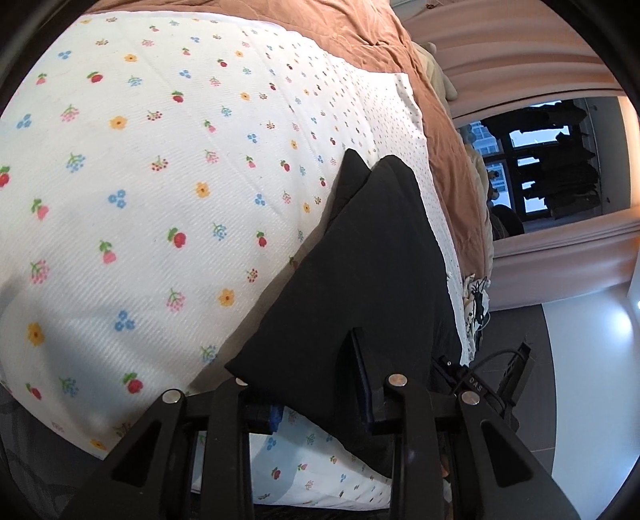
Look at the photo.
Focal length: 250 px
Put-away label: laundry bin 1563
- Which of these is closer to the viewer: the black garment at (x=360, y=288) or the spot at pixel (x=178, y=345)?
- The spot at pixel (x=178, y=345).
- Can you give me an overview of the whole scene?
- The view is turned sideways and shows a bed with a white covering printed with flowers and fruit, next to brown bedding. A folded black cloth lies on it, with black gripper jaws reaching in from the edge of the frame. Behind the bed, pinkish curtains are open in front of a window where dark clothes hang.
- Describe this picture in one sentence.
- Black gripper jaws are at a folded black cloth lying on a white bed covering printed with small flowers and fruit.
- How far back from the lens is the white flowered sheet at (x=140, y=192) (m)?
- Around 0.070 m.
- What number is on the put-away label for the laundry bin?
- 1563
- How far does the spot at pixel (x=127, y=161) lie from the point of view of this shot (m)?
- Around 0.065 m.
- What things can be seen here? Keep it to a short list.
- Black gripper jaws, black cloth, white patterned bedding, brown bedding, pinkish curtains, hanging dark clothes
